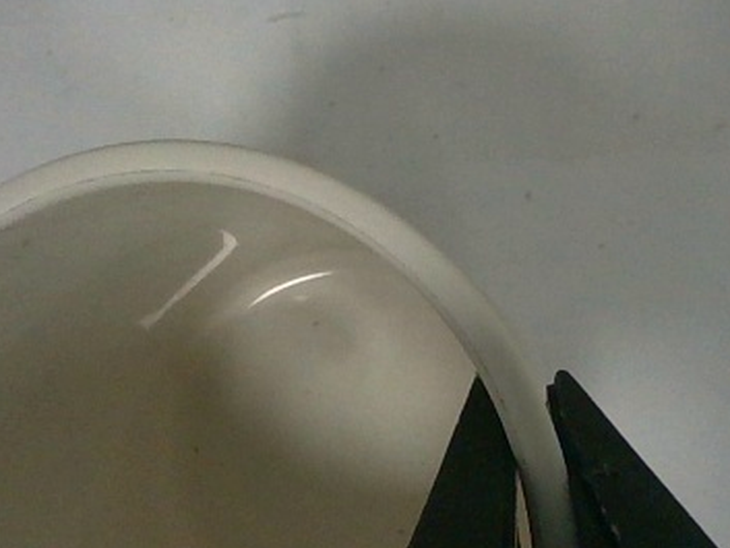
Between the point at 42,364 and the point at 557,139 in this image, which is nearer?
the point at 42,364

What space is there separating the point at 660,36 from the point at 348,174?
0.081 metres

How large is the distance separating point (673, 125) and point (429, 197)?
2.31 inches

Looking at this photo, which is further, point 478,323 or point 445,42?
point 445,42

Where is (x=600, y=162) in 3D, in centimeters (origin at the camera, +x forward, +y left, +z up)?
(18.5, -5.4, 2.6)

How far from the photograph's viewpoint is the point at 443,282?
8.5 cm

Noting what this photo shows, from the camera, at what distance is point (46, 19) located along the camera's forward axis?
22.0 centimetres

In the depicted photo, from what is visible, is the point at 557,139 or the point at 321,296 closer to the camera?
the point at 321,296

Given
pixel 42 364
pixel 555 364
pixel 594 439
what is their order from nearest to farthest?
pixel 594 439
pixel 42 364
pixel 555 364

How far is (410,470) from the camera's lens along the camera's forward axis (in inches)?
5.91

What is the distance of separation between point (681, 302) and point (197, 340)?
0.103m

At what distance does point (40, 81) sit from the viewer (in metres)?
0.218

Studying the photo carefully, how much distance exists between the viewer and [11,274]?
0.343 feet

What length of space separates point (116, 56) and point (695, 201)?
14.9cm

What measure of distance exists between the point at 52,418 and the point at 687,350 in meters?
0.127

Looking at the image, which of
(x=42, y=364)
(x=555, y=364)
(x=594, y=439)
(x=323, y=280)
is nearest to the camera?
(x=594, y=439)

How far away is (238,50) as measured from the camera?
207mm

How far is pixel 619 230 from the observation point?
183mm

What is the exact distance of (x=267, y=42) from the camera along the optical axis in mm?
206

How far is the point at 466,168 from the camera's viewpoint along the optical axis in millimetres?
192

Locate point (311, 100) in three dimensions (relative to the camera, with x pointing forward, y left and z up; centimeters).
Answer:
(20.2, 1.3, 4.3)

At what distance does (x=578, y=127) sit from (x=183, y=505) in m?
0.116

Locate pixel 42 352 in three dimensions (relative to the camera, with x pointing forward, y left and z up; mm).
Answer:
(126, 47, -11)
